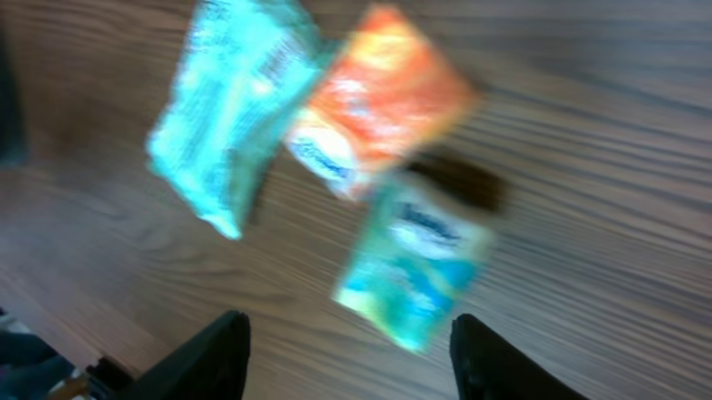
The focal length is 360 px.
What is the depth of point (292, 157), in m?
0.21
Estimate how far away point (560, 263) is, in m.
0.16
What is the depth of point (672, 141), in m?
0.13
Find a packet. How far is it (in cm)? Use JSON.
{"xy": [392, 96], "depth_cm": 14.3}
